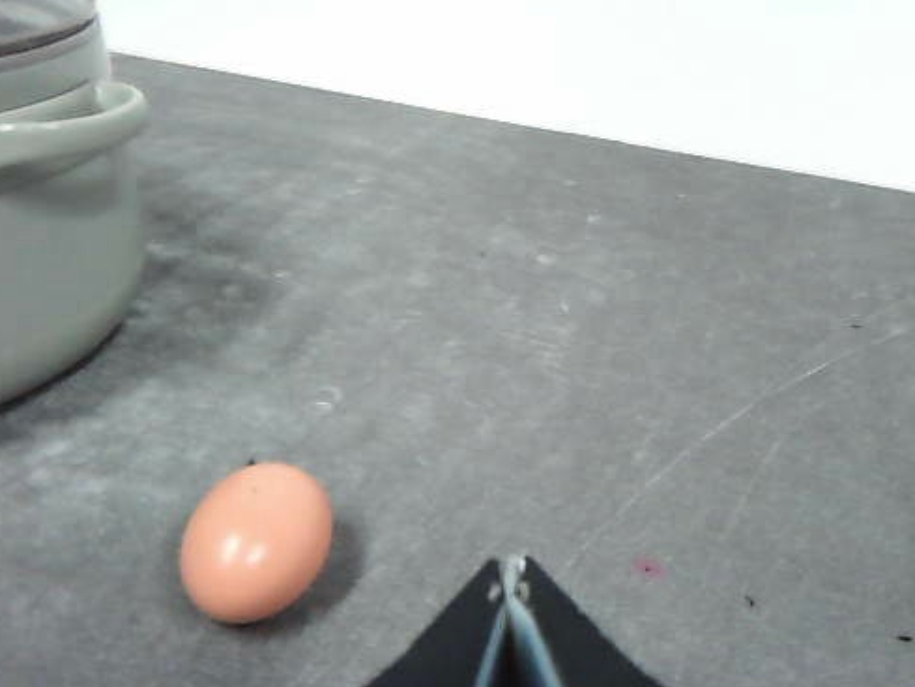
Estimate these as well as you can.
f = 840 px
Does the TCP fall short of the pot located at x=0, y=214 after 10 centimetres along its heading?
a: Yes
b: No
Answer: a
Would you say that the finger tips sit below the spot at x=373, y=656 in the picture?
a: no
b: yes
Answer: a
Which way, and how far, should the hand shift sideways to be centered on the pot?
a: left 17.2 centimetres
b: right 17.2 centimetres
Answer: a
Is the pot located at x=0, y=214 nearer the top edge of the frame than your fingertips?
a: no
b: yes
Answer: b
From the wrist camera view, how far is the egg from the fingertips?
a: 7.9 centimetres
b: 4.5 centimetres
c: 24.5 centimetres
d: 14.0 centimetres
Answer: d
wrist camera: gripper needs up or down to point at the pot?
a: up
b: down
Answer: a
